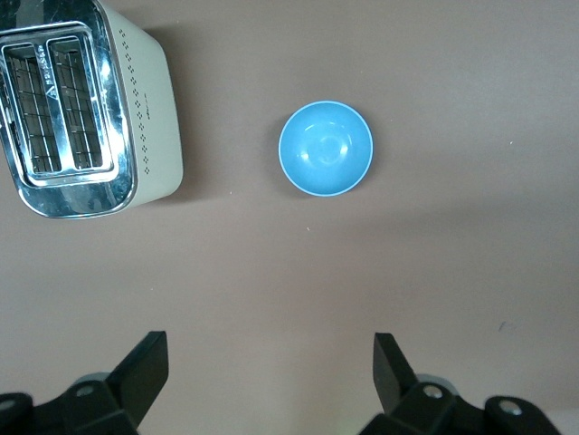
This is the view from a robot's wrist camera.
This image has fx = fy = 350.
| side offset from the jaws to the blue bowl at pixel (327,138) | right 6.3 centimeters |
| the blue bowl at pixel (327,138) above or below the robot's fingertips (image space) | above |
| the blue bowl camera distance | 53.8 centimeters |
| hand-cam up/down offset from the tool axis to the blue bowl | up 15.6 centimeters |
